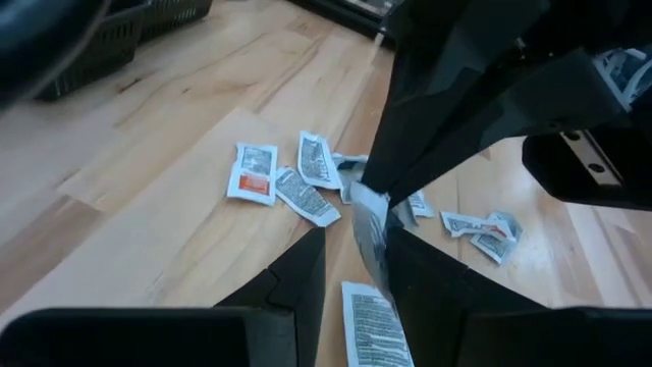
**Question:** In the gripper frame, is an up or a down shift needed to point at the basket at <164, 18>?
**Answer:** up

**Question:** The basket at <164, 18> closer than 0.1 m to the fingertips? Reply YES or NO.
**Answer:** NO

